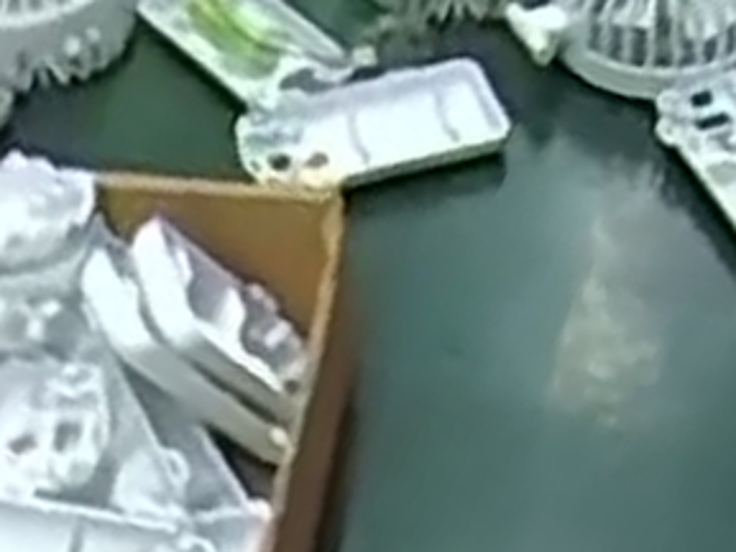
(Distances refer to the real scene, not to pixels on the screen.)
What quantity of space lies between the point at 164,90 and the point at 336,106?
76 millimetres

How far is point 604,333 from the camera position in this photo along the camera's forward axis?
0.68m

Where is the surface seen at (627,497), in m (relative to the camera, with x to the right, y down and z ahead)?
(0.086, 0.073, 0.655)

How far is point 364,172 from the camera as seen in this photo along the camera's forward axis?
734mm

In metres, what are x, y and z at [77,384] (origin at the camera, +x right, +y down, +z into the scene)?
(-0.086, 0.033, 0.605)

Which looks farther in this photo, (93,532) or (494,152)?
(494,152)

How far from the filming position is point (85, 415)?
0.60 meters

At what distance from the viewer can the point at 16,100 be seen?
767 mm

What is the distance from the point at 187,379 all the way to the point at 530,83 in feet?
0.73

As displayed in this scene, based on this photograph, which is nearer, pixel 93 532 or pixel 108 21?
pixel 93 532

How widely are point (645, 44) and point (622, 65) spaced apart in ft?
0.04

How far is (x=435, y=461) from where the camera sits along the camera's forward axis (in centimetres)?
67.3

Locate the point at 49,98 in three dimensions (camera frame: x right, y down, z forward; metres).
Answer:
(-0.120, -0.067, 0.777)

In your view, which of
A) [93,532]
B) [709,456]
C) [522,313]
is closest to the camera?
[93,532]

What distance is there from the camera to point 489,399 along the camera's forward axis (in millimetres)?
692

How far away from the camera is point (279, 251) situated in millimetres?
654

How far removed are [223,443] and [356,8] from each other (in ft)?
0.85

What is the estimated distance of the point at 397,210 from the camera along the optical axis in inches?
28.88

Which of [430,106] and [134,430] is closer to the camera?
[134,430]

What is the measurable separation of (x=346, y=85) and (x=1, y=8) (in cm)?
13.1

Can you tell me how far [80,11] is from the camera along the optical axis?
772 mm

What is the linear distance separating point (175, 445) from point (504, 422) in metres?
0.13

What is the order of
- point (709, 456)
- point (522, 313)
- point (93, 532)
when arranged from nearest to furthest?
point (93, 532) → point (709, 456) → point (522, 313)
